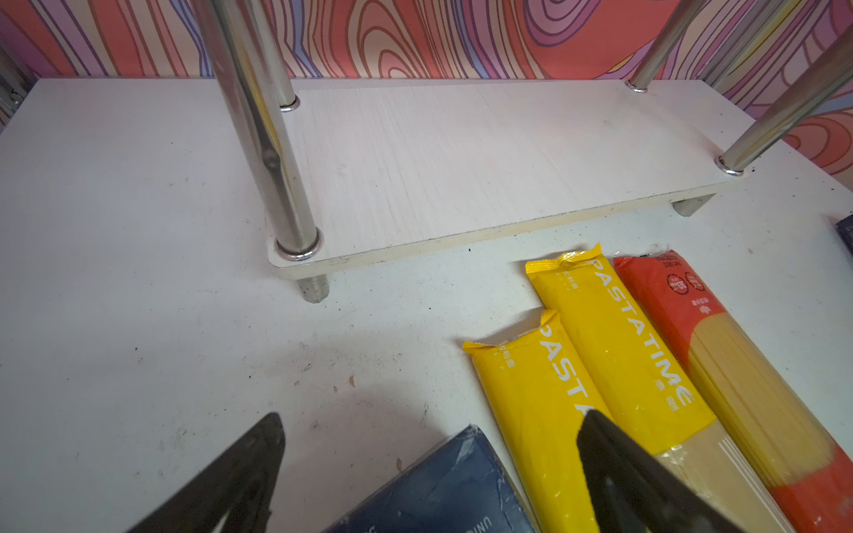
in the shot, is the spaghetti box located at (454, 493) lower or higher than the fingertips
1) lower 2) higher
1

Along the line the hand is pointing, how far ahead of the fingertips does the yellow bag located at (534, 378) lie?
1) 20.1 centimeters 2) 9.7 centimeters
2

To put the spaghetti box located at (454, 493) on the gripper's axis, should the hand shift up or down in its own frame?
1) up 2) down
2

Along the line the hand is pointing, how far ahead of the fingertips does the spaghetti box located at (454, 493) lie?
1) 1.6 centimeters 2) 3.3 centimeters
1

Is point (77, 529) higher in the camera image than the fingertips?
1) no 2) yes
1

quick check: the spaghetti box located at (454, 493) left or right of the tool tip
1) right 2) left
1

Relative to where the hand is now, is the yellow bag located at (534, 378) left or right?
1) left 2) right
2

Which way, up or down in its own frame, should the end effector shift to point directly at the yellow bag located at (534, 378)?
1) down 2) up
1

